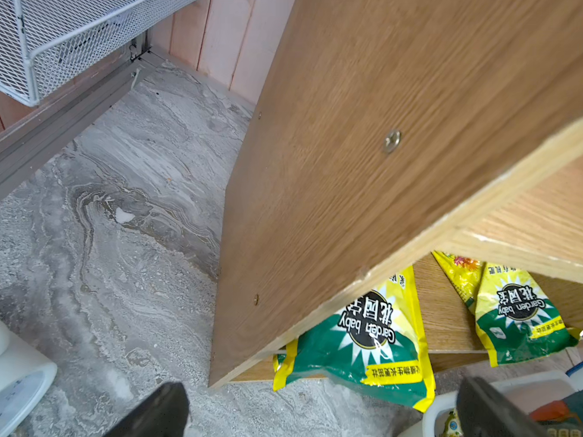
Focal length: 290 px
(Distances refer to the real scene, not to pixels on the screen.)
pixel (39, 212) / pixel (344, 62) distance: 35.9 centimeters
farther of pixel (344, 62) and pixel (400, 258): pixel (344, 62)
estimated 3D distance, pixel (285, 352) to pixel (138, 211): 27.2 centimeters
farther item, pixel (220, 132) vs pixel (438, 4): pixel (220, 132)
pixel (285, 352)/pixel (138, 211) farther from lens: pixel (138, 211)
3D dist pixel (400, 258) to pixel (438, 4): 8.1 centimeters
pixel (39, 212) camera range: 34.5 centimeters
